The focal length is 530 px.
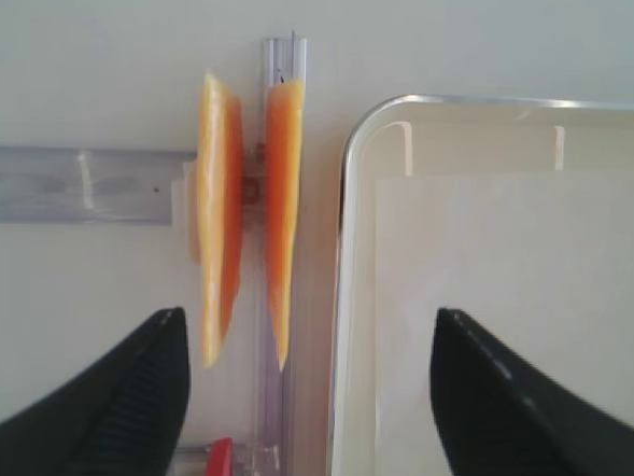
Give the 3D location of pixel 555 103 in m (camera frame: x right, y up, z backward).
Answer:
(0.103, 0.058, -0.228)

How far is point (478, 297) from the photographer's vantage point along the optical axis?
266 mm

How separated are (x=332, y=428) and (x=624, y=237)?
0.564ft

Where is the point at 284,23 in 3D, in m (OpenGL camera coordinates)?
(-0.014, 0.095, -0.228)

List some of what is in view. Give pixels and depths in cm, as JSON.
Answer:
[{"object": "tray", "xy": [479, 108], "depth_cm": 22.9}, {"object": "cheese", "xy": [220, 217], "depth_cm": 15.2}]

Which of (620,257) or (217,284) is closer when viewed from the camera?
(217,284)

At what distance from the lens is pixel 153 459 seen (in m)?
0.10

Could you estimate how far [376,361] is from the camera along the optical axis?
0.886 feet

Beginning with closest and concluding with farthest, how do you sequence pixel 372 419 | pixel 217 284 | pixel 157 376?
1. pixel 157 376
2. pixel 217 284
3. pixel 372 419

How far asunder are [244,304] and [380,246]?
72mm

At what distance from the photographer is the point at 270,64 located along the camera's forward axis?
0.23 meters

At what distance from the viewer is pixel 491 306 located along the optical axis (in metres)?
0.27

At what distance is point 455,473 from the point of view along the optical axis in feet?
0.35

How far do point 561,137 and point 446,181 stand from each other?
0.06 m

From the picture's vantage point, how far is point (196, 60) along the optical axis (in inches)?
9.03

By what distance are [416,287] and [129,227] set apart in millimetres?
140

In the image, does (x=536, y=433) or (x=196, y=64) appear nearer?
(x=536, y=433)

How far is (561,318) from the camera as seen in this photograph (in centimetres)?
27.1
